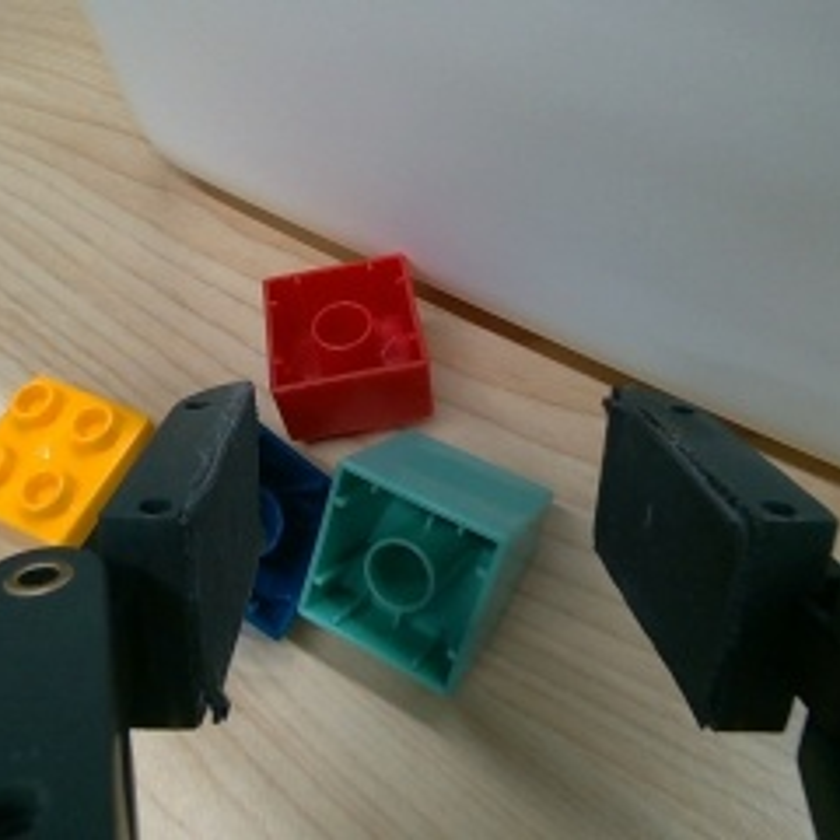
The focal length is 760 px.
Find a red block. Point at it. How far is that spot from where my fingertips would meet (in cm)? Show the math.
Where the fingertips would meet: pixel (429, 464), depth ≈ 11.2 cm
Red block: pixel (348, 348), depth ≈ 15.4 cm
Forward = object depth - fingertip depth = 15.4 - 11.2 = 4.2 cm
Right of the fingertips ≈ -1.3 cm
Down from the fingertips ≈ -2.1 cm
Distance = √(forward² + right² + down²) = √(4.2² + (-1.3)² + (-2.1)²) = 4.9 cm
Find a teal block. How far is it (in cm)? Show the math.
Location: (425, 547)
Opposite edges: (369, 644), (464, 453)
Size in the image = √((464 - 369)² + (644 - 453)²) = 213 px
True size ≈ 3.7 cm
Depth = focal length · true size / size in the image = 760 · 3.7 / 213 = 13.2 cm
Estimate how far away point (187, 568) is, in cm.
7.4
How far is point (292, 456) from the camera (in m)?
0.144
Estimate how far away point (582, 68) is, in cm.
10.6
